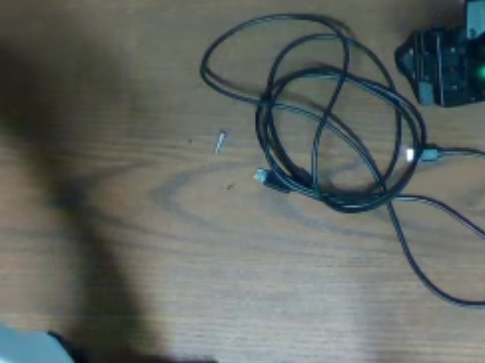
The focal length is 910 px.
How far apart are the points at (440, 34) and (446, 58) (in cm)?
2.1
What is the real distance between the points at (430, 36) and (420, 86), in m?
0.047
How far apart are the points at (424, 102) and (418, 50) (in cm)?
4.6
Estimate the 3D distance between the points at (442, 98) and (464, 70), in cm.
3.0
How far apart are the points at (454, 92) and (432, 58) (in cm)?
3.5
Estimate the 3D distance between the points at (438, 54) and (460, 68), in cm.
2.5
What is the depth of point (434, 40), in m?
0.757
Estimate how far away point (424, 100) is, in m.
0.785
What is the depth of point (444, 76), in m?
0.759
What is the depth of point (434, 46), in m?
0.758
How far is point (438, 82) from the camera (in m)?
0.759
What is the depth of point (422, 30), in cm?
76.9
